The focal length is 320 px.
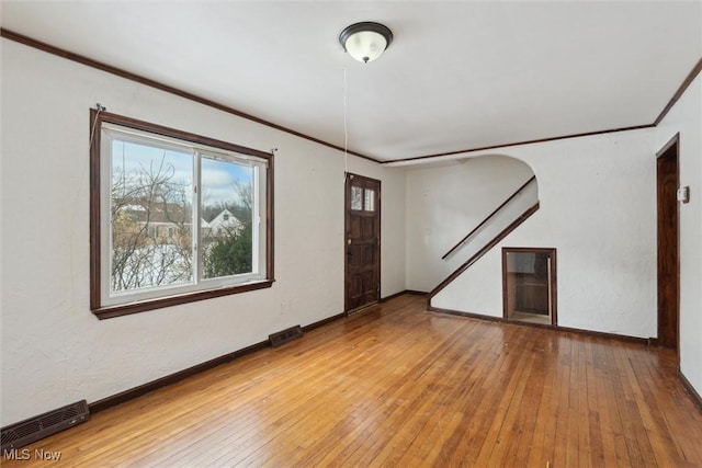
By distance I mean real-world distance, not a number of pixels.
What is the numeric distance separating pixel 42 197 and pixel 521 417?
3.62 m

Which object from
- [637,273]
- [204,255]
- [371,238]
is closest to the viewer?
[204,255]

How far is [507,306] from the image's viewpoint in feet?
15.1

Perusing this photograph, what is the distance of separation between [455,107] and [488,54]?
101cm

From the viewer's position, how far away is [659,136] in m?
3.62

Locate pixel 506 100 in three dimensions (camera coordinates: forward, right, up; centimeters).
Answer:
(306, 148, 127)

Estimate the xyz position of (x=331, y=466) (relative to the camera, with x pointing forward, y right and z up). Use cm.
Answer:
(182, -11, -132)

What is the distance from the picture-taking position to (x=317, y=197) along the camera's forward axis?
4449mm

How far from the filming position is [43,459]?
1.89 m

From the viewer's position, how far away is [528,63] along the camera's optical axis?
7.77 ft

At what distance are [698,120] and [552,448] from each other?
2694 mm

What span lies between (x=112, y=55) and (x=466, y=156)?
4.45 metres

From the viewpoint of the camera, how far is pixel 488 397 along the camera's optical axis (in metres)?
2.57

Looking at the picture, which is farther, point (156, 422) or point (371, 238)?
point (371, 238)

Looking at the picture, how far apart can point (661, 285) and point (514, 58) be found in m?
3.32

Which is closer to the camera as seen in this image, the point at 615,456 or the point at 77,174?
the point at 615,456

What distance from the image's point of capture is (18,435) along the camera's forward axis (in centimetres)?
200

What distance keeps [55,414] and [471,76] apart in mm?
3875

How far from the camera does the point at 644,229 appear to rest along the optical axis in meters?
3.81

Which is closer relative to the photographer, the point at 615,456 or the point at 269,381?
the point at 615,456

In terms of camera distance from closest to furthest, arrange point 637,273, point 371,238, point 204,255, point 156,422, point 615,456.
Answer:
point 615,456 → point 156,422 → point 204,255 → point 637,273 → point 371,238

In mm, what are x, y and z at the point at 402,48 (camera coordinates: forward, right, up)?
(2170, 344, 1251)

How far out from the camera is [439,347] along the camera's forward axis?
366 centimetres
